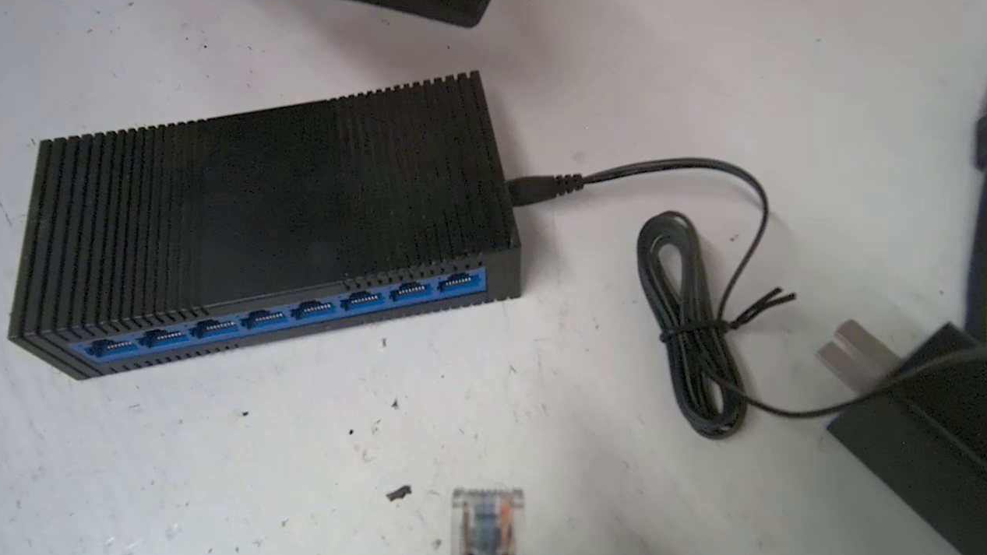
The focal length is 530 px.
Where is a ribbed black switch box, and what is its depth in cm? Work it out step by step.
Pixel: (248, 229)
Edges: (20, 266), (505, 189)
Apparent span = sqrt((505 - 20)**2 + (266 - 189)**2) = 491 px
True span ~ 13.8 cm
Depth = focal length * true span / apparent span = 530 * 13.8 / 491 = 14.9 cm
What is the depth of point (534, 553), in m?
0.143
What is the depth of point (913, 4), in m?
0.221
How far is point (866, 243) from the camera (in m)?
0.178
